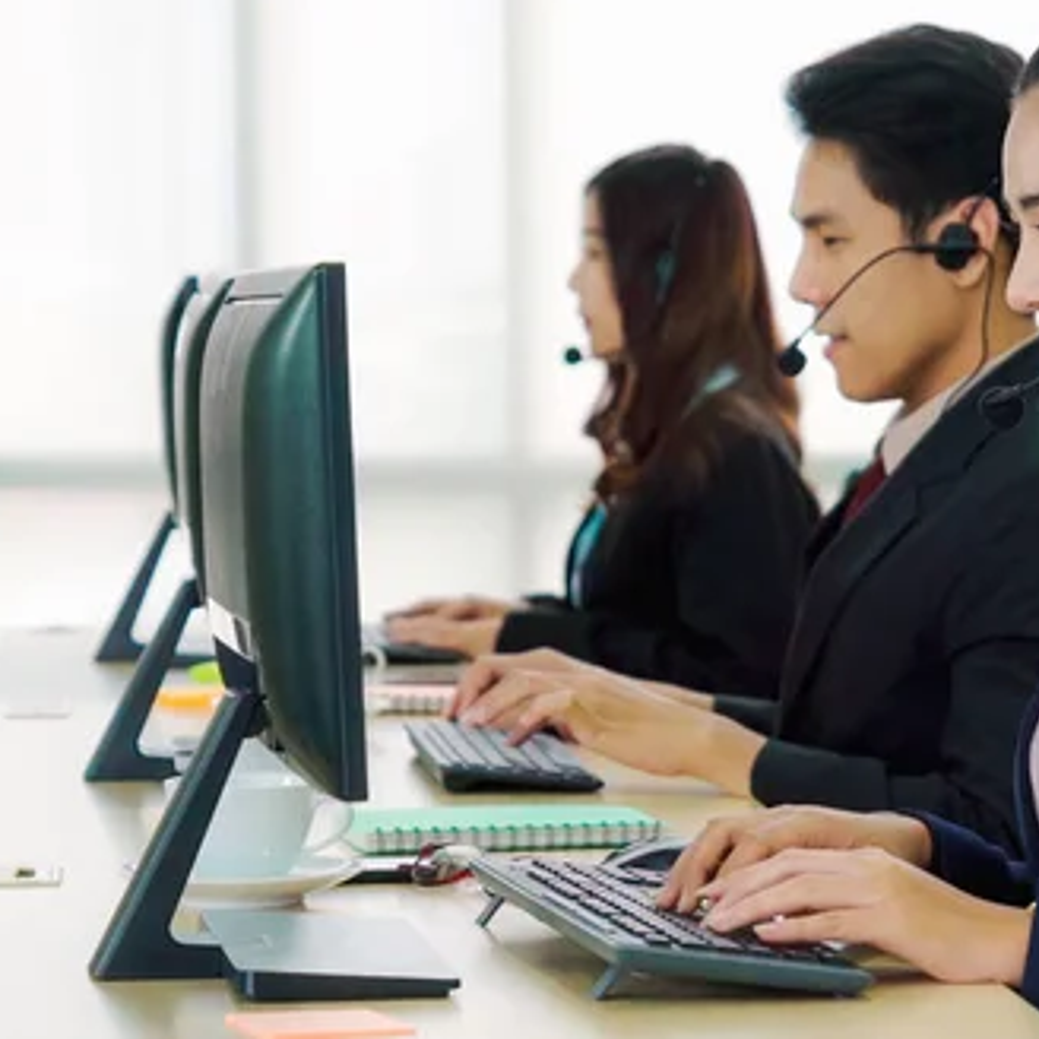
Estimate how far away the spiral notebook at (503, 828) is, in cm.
210.0
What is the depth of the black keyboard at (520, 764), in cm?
242.8
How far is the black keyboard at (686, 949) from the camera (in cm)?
157.5
